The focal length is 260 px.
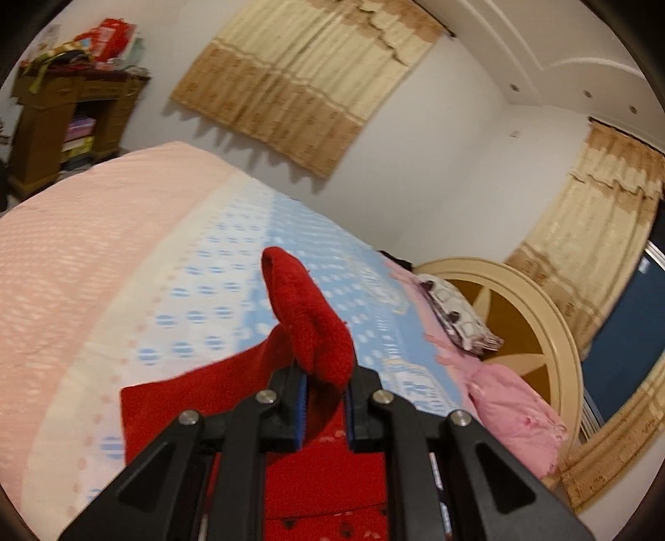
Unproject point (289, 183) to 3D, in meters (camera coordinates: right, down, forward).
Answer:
(-0.282, -0.759, 1.864)

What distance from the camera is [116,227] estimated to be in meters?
0.345

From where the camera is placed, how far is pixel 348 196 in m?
2.004

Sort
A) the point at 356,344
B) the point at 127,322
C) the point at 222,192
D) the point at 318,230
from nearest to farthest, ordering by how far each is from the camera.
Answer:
the point at 127,322, the point at 356,344, the point at 222,192, the point at 318,230

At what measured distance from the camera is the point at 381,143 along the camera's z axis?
1.778m

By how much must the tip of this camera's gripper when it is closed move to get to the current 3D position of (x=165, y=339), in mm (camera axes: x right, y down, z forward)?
(-215, 44, 155)

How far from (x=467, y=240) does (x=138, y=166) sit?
200.7cm

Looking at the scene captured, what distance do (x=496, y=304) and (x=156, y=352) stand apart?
1.524 metres

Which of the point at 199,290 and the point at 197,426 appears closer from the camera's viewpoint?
the point at 197,426

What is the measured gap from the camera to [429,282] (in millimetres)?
1322

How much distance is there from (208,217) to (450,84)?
7.305ft

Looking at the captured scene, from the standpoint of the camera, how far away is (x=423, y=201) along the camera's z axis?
210.9 cm

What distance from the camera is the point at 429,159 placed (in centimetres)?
188.5

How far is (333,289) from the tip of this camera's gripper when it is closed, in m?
0.571

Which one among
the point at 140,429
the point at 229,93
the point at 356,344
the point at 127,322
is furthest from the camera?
the point at 229,93

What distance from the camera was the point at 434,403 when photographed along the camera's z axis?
1.833ft

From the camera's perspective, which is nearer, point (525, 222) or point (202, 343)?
point (202, 343)

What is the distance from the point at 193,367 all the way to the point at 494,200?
6.834 feet

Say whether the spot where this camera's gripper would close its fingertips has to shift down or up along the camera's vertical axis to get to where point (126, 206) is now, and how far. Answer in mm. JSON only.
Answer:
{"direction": "up", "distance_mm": 191}

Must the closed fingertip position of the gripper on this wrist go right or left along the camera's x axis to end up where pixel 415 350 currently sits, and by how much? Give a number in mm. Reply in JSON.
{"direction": "right", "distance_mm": 278}

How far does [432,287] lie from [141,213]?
4.320ft

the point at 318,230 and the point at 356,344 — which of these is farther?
the point at 318,230

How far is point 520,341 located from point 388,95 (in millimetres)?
1901

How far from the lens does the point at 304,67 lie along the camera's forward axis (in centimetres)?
135.2

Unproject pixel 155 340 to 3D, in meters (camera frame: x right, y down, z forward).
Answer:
(-0.223, 0.078, 0.273)

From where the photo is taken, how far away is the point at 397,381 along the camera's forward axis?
54.2 centimetres

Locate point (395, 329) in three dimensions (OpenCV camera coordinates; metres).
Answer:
(0.217, 0.149, 0.756)
